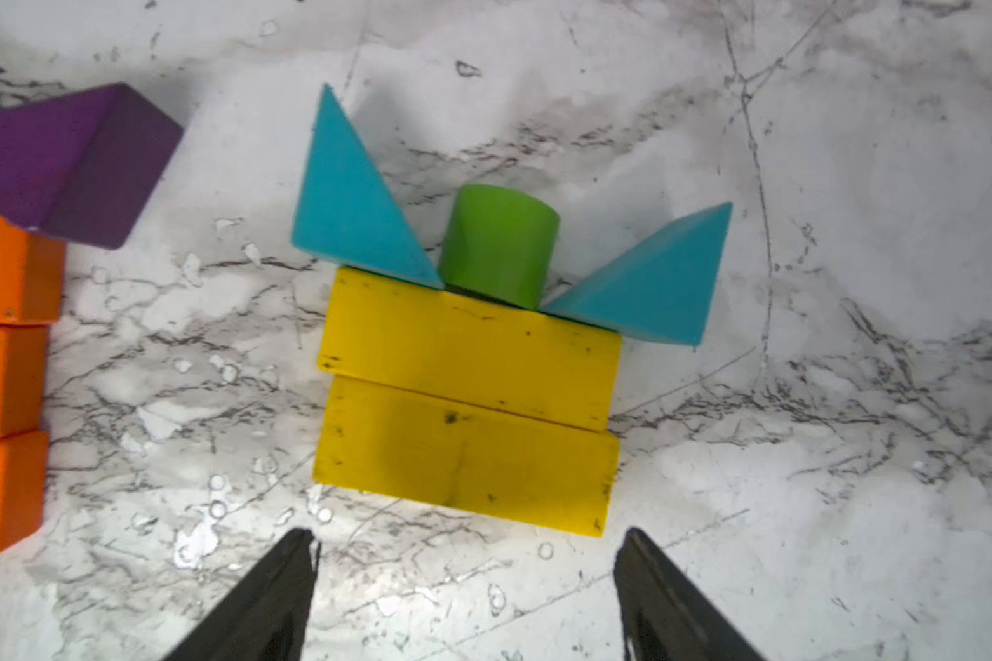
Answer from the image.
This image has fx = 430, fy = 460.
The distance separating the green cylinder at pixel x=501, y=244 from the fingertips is 7.9 cm.
